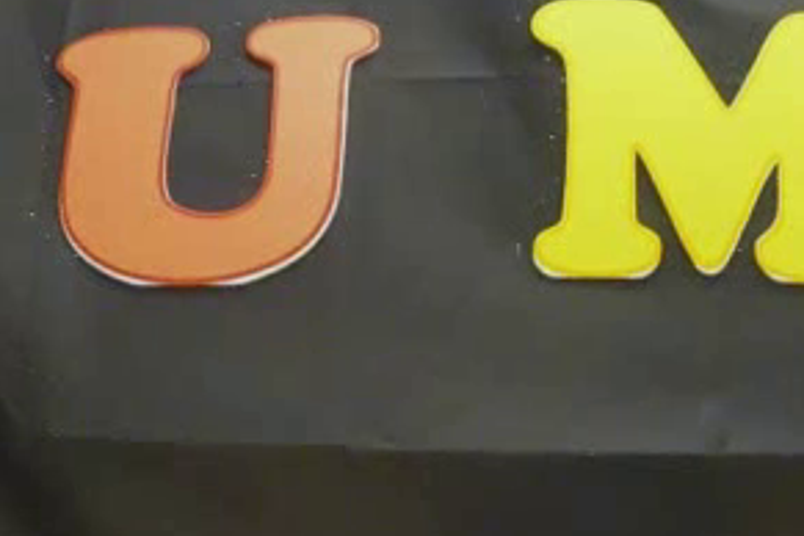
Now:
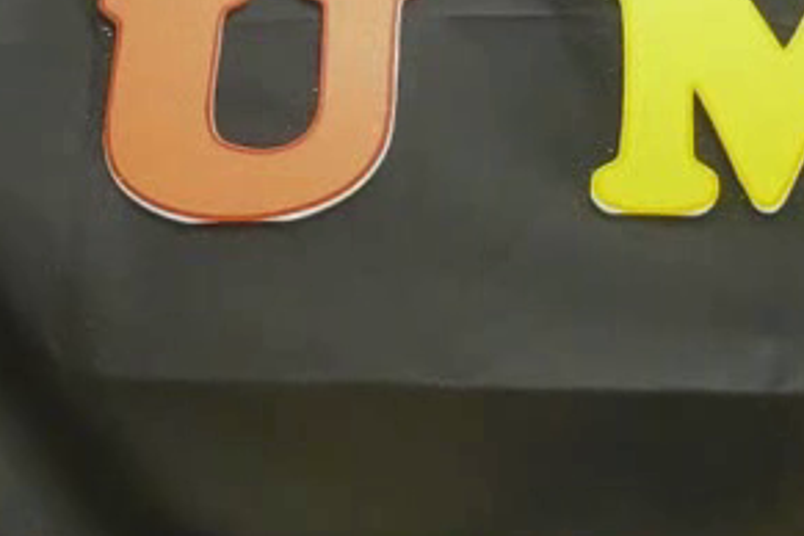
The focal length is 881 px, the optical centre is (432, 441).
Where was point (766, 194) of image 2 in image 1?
[709, 255]
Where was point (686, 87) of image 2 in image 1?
[629, 148]
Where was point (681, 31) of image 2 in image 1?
[624, 92]
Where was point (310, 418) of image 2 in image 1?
[257, 477]
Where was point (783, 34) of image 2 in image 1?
[727, 92]
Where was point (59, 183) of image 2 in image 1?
[16, 243]
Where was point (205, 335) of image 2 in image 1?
[156, 395]
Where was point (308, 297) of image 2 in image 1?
[255, 358]
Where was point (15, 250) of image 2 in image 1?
out of view
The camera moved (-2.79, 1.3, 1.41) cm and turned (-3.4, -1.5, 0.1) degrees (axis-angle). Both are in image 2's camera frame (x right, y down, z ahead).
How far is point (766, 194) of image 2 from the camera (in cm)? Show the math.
In image 1: (709, 255)
Lens distortion: too large to triangulate
Depth ~ 70.1 cm
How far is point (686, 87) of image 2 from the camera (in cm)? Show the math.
In image 1: (629, 148)
Lens distortion: too large to triangulate
Depth ~ 69.4 cm
